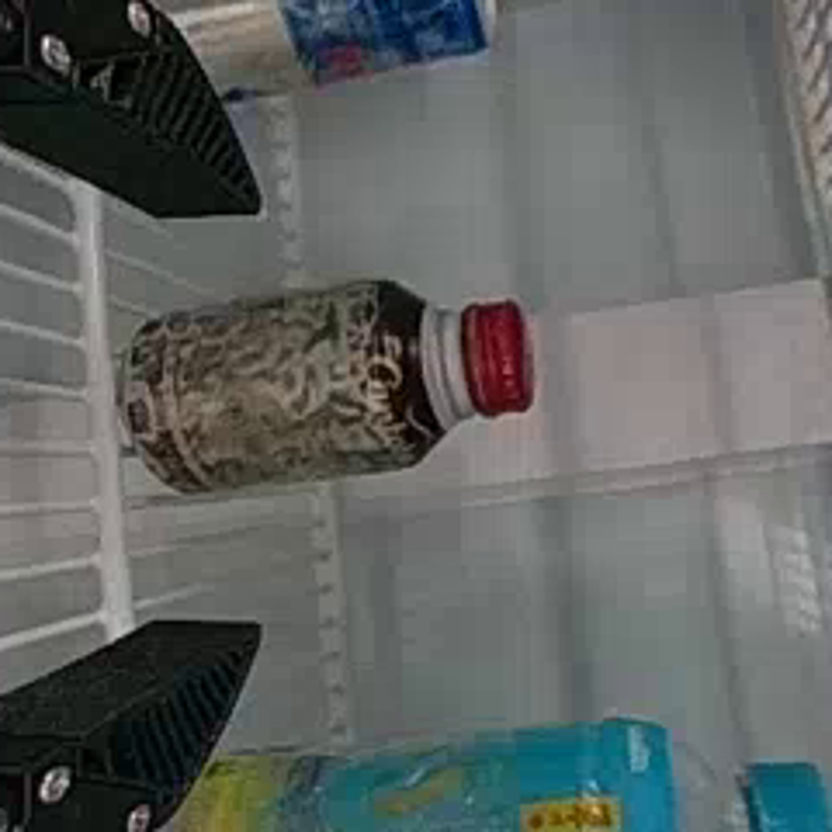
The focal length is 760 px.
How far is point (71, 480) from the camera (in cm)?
22.7
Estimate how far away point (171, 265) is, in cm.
29.5
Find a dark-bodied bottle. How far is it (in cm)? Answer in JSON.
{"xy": [383, 383], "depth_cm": 22.9}
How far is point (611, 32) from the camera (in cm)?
40.9
